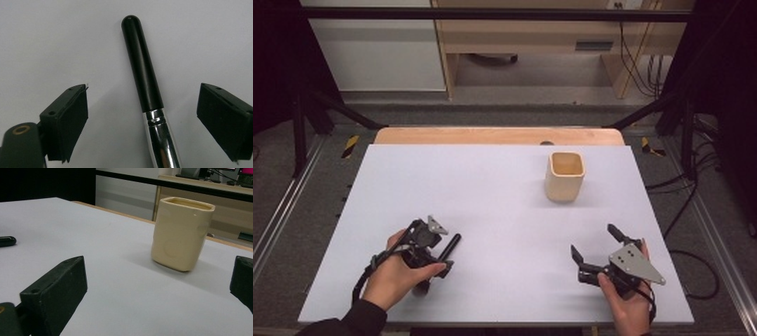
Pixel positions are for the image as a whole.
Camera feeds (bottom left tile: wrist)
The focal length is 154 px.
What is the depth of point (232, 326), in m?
0.176
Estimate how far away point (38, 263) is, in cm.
23.6
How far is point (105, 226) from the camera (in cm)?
41.2
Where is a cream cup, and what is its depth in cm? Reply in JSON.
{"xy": [181, 234], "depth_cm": 22.9}
